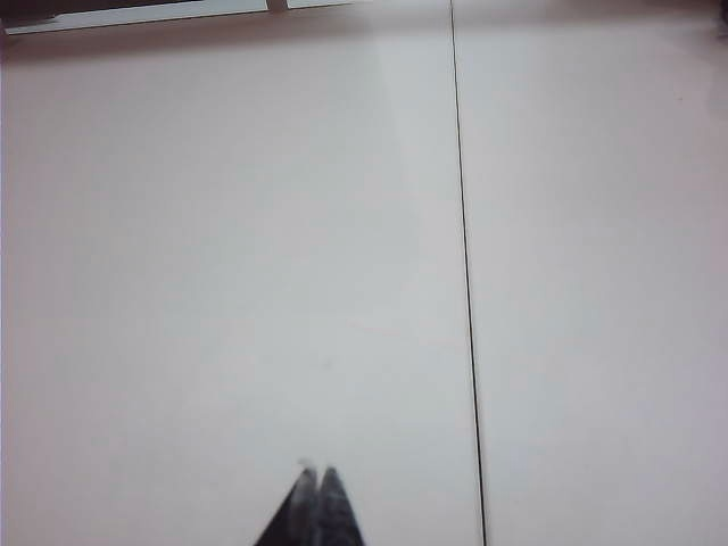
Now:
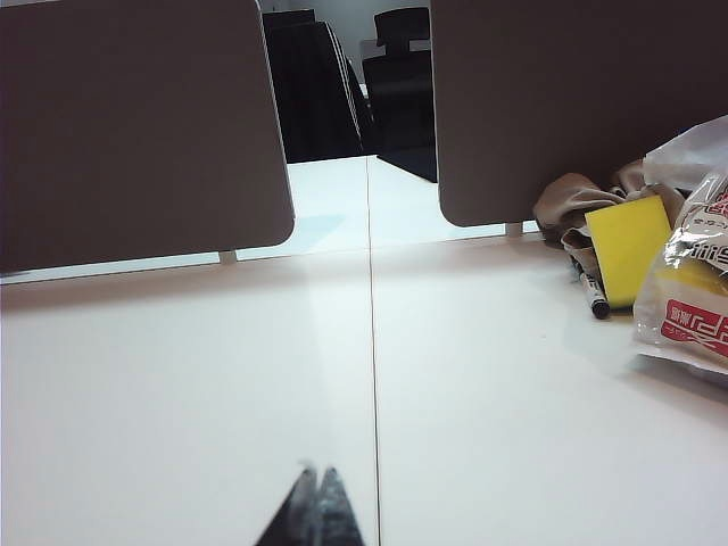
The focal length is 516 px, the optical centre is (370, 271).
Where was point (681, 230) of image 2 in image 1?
out of view
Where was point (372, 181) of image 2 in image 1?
out of view
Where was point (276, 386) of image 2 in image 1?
[342, 145]
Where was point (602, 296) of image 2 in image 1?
out of view
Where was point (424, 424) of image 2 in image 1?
[525, 193]
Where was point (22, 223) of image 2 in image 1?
out of view
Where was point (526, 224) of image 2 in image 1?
out of view
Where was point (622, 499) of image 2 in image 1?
out of view
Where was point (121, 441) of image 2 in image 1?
[170, 195]
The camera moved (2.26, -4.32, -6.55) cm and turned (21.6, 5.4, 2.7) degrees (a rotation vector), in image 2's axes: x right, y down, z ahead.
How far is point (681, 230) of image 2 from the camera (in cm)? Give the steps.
In image 1: out of view, so can't triangulate
Depth by eye ≈ 40.2 cm
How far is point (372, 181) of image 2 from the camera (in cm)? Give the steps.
In image 1: out of view, so can't triangulate
Depth by eye ≈ 112.3 cm
